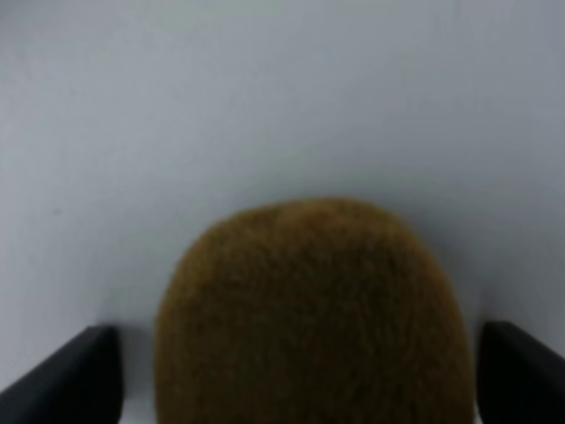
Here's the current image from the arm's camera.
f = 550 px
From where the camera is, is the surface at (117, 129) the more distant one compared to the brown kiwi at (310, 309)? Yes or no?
yes

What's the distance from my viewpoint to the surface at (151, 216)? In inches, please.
4.8

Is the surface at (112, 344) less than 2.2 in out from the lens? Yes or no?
no

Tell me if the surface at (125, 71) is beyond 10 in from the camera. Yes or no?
no

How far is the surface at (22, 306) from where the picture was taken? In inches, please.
5.0

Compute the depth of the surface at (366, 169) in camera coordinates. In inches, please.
4.8

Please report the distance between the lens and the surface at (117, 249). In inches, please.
4.9

